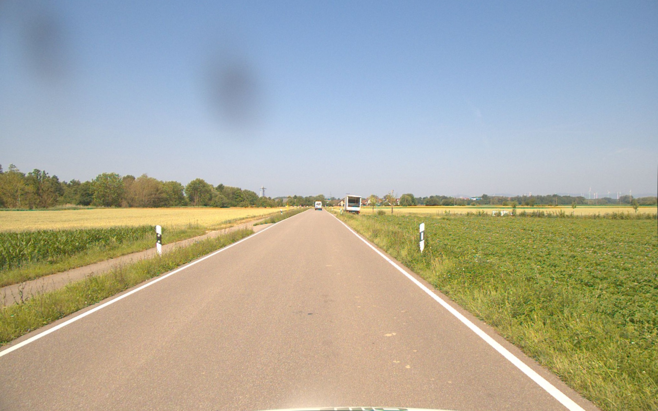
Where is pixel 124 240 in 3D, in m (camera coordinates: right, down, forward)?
(-10.16, 1.79, 26.84)

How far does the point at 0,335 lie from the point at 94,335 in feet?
3.59

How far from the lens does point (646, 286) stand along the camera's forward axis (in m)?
11.4

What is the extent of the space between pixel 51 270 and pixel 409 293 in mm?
11544

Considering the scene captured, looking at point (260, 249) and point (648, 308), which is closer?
point (648, 308)

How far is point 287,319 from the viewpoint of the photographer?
7314 mm

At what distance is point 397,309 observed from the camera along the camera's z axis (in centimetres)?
818

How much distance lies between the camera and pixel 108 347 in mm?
6250

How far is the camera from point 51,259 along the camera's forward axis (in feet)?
60.0

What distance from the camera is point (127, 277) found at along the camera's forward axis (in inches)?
434

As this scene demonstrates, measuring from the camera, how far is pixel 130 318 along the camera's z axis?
7993 mm

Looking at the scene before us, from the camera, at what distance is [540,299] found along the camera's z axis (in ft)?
23.9

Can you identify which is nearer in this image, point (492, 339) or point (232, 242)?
point (492, 339)

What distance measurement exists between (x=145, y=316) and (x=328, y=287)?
356 centimetres

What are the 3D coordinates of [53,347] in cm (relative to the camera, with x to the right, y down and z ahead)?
(-321, 159, 633)

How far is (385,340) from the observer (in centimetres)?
628

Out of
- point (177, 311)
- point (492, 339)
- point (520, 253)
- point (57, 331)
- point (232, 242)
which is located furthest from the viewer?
point (232, 242)

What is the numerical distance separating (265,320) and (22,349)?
2.84 metres

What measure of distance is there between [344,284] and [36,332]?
5.38 meters

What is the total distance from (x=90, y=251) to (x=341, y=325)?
55.9 ft

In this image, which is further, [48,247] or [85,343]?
[48,247]

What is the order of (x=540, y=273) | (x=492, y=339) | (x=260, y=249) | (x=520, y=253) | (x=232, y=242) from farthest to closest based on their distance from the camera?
(x=232, y=242) > (x=260, y=249) > (x=520, y=253) > (x=540, y=273) > (x=492, y=339)

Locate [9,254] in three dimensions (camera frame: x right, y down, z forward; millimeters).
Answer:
(-9630, 1472, 16422)
